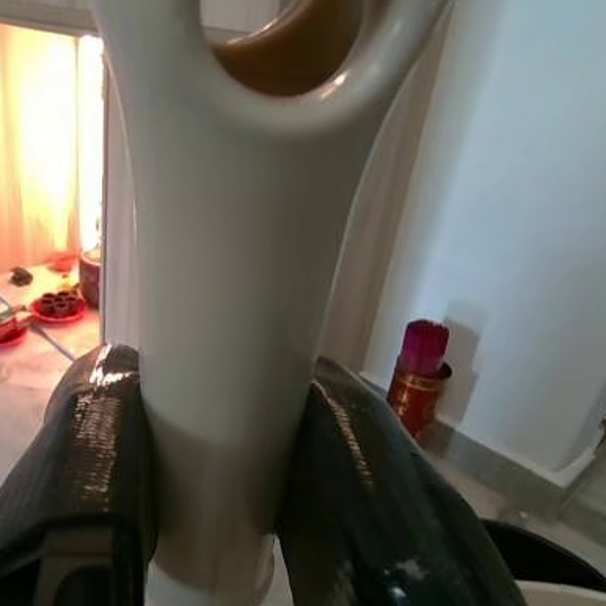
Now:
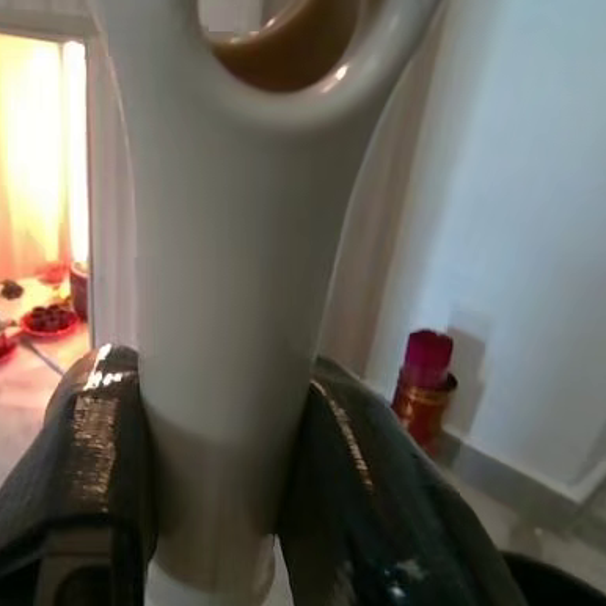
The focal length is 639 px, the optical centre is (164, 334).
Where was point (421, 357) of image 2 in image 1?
[418, 346]
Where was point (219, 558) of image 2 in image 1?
on the gripper
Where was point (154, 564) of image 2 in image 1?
on the gripper
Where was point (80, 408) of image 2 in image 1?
on the gripper
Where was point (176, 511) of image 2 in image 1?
on the gripper
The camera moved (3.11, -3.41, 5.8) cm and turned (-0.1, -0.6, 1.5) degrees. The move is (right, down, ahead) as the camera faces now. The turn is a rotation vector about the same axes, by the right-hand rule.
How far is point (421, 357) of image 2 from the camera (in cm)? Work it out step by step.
In image 1: (418, 346)
Lens distortion: small
With the camera's turn undone = (418, 346) rotated by (0.1, 0.6, -1.5) degrees = (426, 338)
Shift in y = 338 - 357 = -19 px
Pixels from centre = 338 - 334 = 4 px
Depth = (focal length * move down - pixels from centre * move ahead) / shift = (639 * (-3.41) - 4 * 5.8) / (-19) = (-2178.99 - 23.2) / (-19) = -2202.19 / (-19) = 115.9 cm
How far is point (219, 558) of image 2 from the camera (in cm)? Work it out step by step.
In image 1: it moves with the camera, so can't triangulate
Depth: about 8.9 cm
